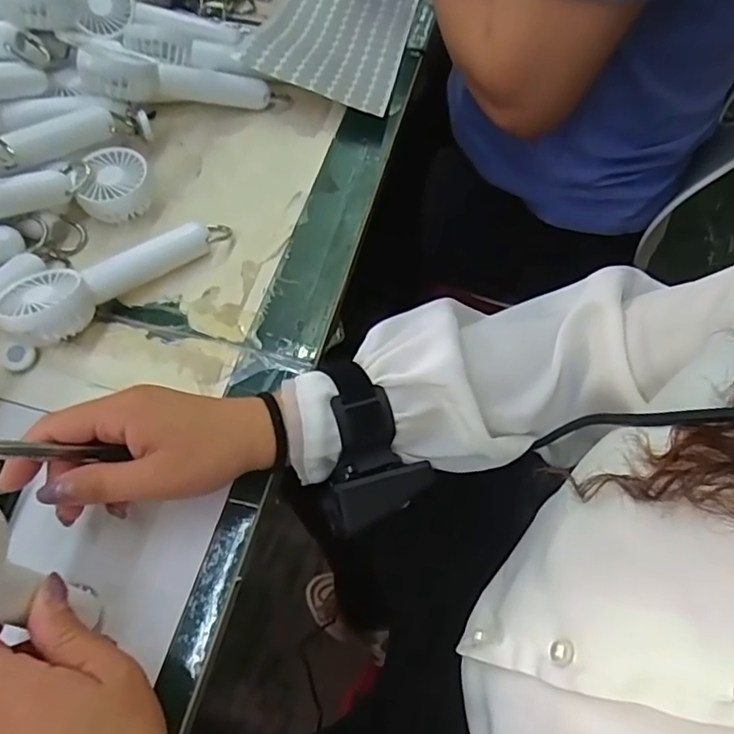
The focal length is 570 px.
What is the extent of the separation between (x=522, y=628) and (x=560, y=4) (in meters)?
0.391

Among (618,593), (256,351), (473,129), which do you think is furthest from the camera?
(473,129)

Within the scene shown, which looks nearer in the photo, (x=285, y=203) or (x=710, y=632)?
(x=710, y=632)

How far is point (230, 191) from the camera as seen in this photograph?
47.0cm

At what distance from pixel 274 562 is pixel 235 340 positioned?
699mm

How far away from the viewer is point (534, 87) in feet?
1.468

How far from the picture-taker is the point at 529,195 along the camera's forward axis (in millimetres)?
595

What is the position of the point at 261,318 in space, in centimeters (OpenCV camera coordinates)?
(-7.6, -3.5, 41.9)

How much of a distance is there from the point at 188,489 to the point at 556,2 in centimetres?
39.3

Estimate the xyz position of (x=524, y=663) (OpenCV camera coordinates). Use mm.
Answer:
(69, 129, 246)

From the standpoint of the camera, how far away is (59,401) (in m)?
0.385

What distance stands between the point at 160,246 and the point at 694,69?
451 mm

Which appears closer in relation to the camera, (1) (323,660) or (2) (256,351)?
(2) (256,351)

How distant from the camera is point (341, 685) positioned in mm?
885

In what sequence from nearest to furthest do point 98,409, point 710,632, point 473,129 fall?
1. point 710,632
2. point 98,409
3. point 473,129

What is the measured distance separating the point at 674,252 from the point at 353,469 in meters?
1.365

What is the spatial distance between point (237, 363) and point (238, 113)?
0.250 metres

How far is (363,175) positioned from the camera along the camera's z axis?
0.492 metres

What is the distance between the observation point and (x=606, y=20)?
387 millimetres

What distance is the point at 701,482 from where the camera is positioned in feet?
0.672

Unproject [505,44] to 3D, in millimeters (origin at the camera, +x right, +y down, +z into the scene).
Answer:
(102, -237, 422)

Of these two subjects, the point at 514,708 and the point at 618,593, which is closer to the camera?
the point at 618,593

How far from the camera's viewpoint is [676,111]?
0.500m
